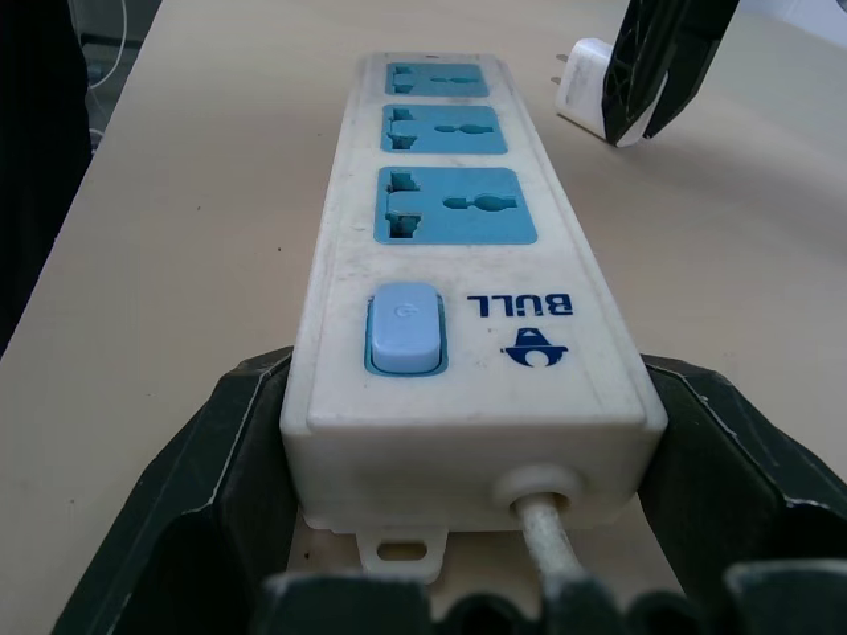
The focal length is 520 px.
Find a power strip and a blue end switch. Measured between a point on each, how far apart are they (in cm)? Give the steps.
Power strip: at (469, 377), depth ~ 7.5 cm
Blue end switch: at (404, 331), depth ~ 7.7 cm
Gap in the image plane ~ 1.1 cm
Depth gap = 7.7 - 7.5 = 0.2 cm
Straight-line distance = sqrt(gap in the image plane**2 + depth gap**2) = sqrt(1.1**2 + 0.2**2) = 1.1 cm
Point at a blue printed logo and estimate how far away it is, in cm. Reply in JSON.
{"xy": [531, 340], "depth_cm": 8.1}
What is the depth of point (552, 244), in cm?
10.1
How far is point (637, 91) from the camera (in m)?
0.219
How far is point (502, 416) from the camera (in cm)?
7.0
